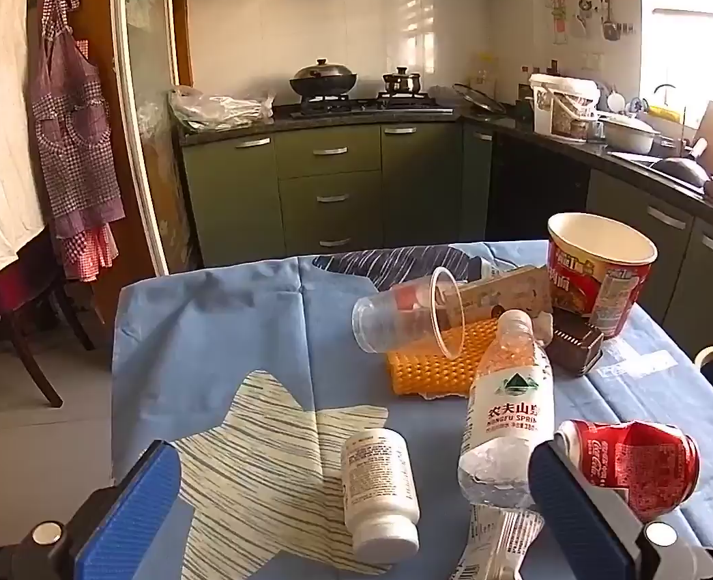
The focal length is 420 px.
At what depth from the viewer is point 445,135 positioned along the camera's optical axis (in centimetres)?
183.5

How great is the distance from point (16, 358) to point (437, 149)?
2.30 metres

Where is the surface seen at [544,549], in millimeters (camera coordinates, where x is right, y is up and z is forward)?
(126, -168, 218)

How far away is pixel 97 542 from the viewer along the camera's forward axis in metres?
0.06

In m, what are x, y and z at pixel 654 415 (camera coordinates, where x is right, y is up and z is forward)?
(0.281, -0.110, 0.309)

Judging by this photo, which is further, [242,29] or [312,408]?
[242,29]

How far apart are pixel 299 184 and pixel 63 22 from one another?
1.21 m

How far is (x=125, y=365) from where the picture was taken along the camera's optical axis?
426 millimetres

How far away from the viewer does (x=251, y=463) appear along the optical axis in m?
0.30

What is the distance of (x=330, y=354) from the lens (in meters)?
0.41

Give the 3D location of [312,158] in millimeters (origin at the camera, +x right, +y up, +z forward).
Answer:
(-189, 578, 1772)

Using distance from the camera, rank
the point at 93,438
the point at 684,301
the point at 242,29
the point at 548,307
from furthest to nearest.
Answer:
the point at 242,29
the point at 93,438
the point at 684,301
the point at 548,307

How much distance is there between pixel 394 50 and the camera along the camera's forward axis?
6.810 ft

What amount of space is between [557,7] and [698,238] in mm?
1576

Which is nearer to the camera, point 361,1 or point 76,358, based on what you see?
point 76,358

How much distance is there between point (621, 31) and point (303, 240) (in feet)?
5.80

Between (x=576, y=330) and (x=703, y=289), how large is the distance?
26.62 inches

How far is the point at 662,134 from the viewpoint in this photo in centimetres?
117.5

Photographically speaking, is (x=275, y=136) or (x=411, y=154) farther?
(x=411, y=154)

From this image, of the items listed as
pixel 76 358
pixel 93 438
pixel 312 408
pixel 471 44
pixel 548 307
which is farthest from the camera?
pixel 471 44

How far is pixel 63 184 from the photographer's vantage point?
38.93 inches

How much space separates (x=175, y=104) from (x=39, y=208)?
76.2 cm

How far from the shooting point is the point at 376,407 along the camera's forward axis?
1.145ft
